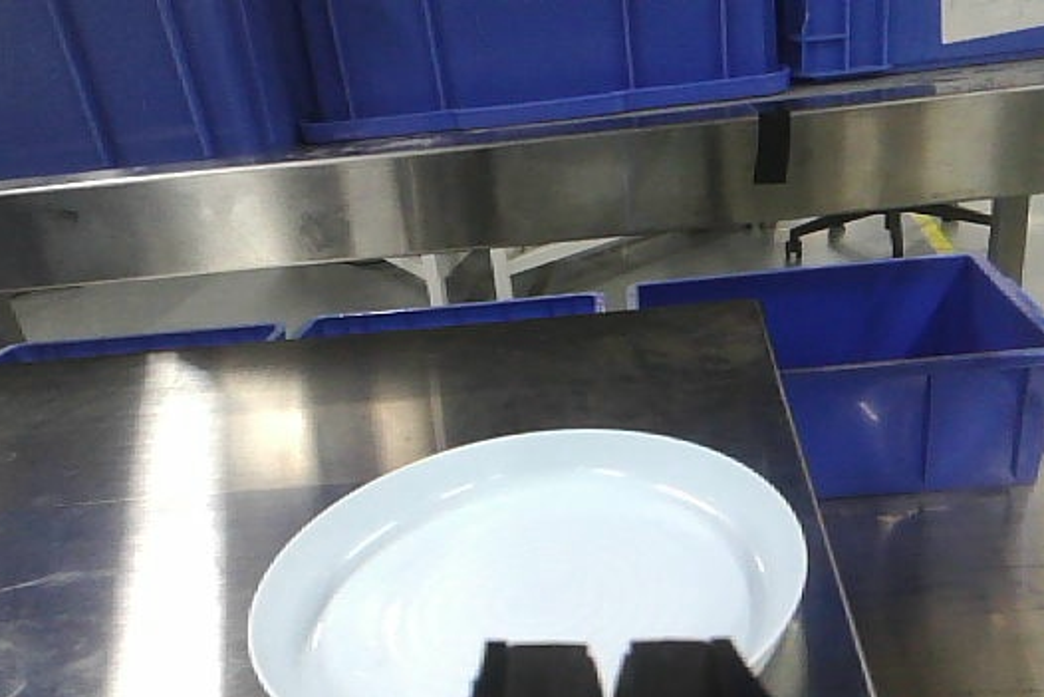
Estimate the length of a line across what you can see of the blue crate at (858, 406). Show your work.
Physical size: about 27.1 cm
Endpoints: (847, 265), (866, 493)
Size in pixels = sqrt((866 - 847)^2 + (493 - 265)^2) = 229 px
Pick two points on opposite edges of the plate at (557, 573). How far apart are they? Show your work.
Physical size: about 18.2 cm
Endpoints: (259, 675), (781, 498)
Size in pixels = sqrt((781 - 259)^2 + (675 - 498)^2) = 551 px
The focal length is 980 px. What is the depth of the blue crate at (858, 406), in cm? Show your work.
Distance = focal length * physical size / size in pixels = 980 * 27.1 / 229 = 116.0 cm
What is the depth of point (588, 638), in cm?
31.9
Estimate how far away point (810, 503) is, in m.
0.38
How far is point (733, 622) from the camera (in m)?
0.32
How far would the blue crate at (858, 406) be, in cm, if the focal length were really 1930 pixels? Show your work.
Distance = focal length * physical size / size in pixels = 1930 * 27.1 / 229 = 228.4 cm
